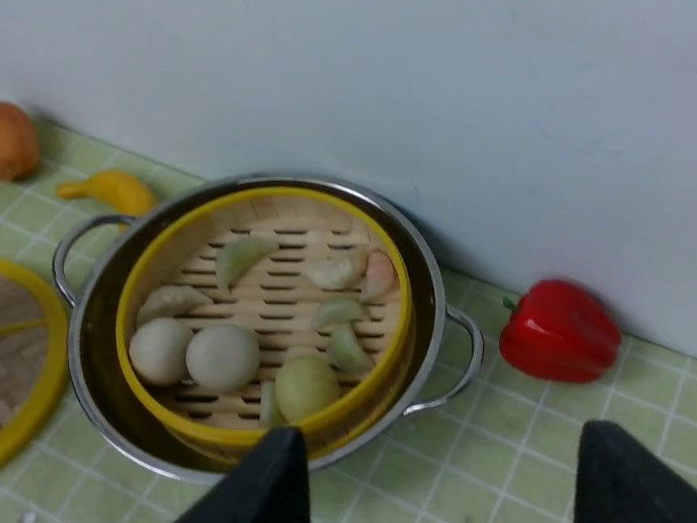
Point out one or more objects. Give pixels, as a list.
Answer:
- pot (449,338)

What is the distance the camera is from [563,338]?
0.542 m

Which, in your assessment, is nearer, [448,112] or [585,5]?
[585,5]

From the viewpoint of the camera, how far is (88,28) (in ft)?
2.075

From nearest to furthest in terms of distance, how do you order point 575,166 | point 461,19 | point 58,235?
point 461,19 < point 575,166 < point 58,235

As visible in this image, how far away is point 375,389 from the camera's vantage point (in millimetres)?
514

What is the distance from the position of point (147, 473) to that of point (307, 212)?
233mm

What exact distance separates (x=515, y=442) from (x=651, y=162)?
0.238m

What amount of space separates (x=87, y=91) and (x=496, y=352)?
17.61 inches

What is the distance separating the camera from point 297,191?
0.584 metres

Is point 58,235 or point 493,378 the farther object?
point 58,235

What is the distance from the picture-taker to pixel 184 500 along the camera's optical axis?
557 mm

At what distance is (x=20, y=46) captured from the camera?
712 mm

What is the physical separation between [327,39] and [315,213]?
13.5 cm

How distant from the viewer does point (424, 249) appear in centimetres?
58.4

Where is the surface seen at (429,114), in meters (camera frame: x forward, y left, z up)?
(0.519, -0.057, 0.104)

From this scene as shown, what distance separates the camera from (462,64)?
0.470 metres

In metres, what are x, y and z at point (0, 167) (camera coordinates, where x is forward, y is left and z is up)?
(0.732, 0.325, 0.087)
